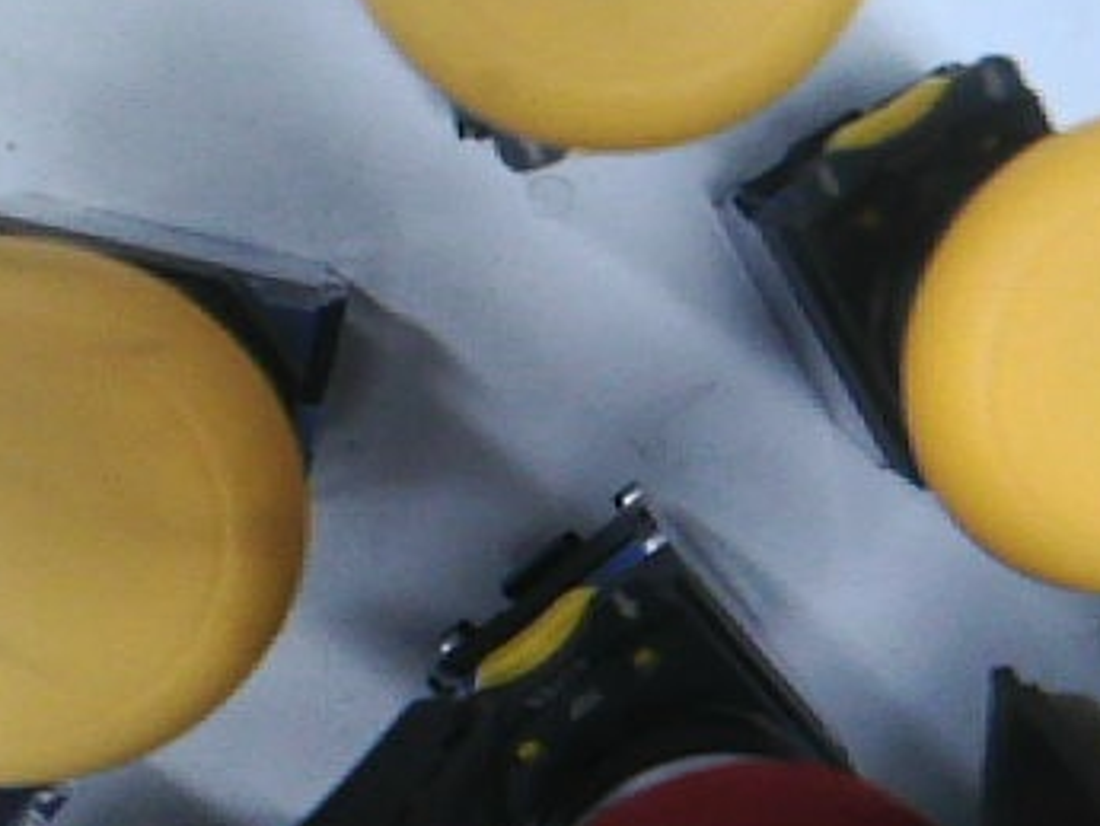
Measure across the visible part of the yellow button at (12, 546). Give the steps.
Real size ≈ 3.8 cm
Edges: (12, 240), (12, 782)
Apparent size = 782 − 240 = 542 px
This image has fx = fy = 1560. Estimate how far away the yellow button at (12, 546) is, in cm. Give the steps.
Distance = focal length × real size ÷ apparent size = 1560 × 3.8 ÷ 542 = 10.9 cm
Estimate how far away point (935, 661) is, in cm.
20.7
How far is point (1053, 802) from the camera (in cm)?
11.1
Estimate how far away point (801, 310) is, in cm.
16.4
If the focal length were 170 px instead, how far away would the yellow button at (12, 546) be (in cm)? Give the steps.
Distance = focal length × real size ÷ apparent size = 170 × 3.8 ÷ 542 = 1.2 cm
